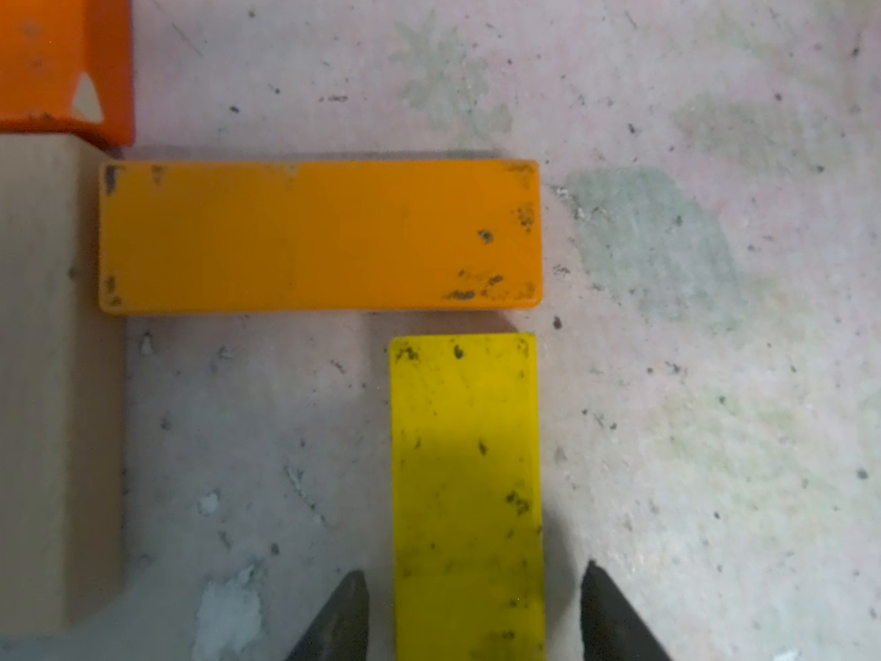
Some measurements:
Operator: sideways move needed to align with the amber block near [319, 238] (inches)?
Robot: left by 1.2
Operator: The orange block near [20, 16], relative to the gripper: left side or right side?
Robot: left
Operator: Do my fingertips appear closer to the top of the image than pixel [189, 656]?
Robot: yes
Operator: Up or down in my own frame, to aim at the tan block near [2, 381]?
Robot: up
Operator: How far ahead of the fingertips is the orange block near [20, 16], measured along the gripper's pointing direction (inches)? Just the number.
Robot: 1.5
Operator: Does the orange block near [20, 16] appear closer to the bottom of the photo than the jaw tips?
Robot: no
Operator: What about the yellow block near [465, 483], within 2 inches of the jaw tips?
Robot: yes
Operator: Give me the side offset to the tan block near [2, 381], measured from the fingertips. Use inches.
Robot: left by 3.4
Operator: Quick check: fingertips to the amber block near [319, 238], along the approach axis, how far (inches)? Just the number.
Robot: 0.8
